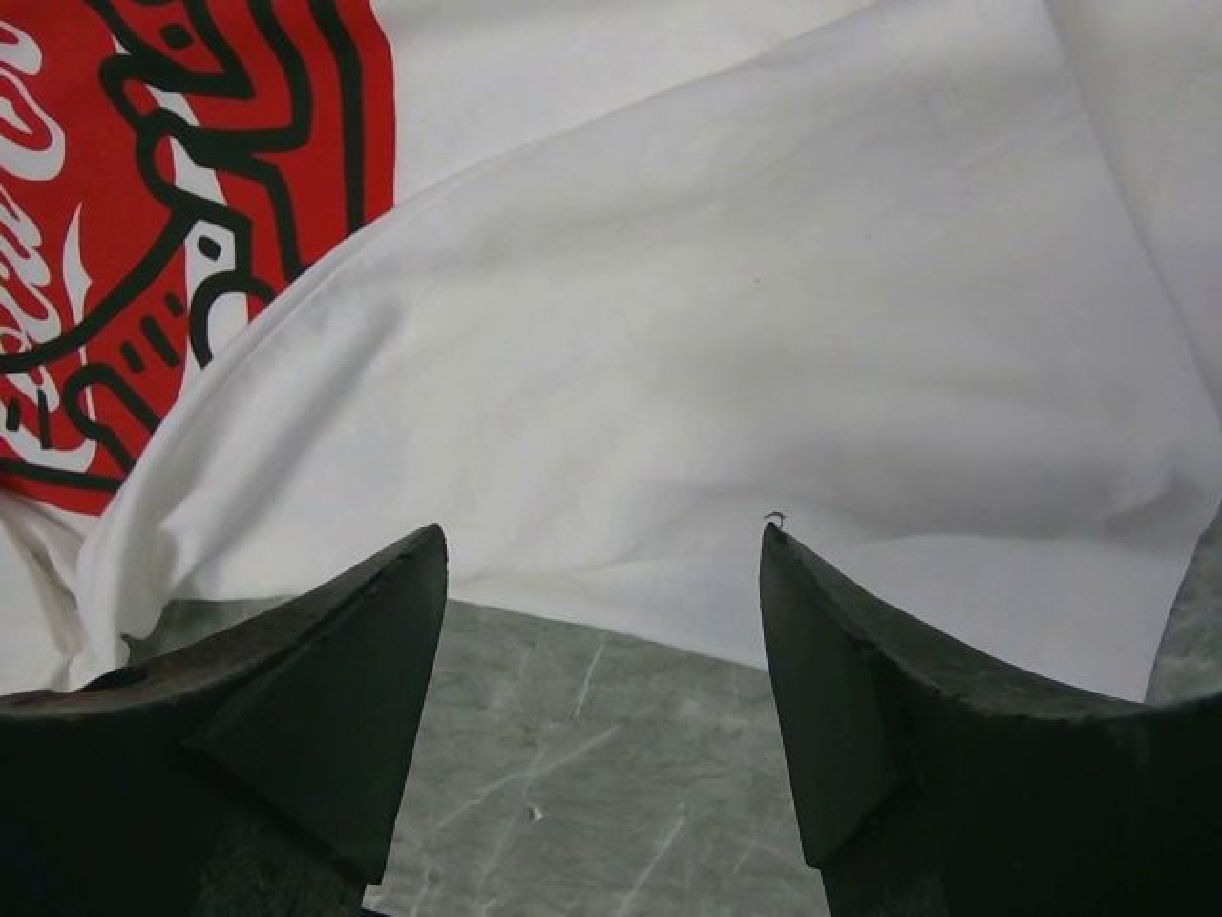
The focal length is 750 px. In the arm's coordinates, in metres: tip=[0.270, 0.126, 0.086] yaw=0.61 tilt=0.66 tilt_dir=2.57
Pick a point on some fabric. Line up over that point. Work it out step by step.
Fabric: at (715, 266)
Going straight down, the gripper lands at: (685, 451)
Error right in the image ≈ 0.007 m
Error up in the image ≈ 0.052 m
Image right, in the arm's axes = (cos(yaw), sin(yaw)) = (cos(0.61), sin(0.61)) = (0.820, 0.573)
Image up, in the arm's axes = (-sin(yaw), cos(yaw)) = (-0.573, 0.820)
Move = error right * image right + error up * image up = 0.007 * (0.820, 0.573) + 0.052 * (-0.573, 0.820) = (-0.024, 0.047) m
New position = tip + move = (0.270, 0.126) + (-0.024, 0.047) = (0.246, 0.173) m
Length of the move = sqrt((-0.024)^2 + 0.047^2) = 0.053 m
Lined up already (within 0.02 m)? 0.053 >= 0.02, so no
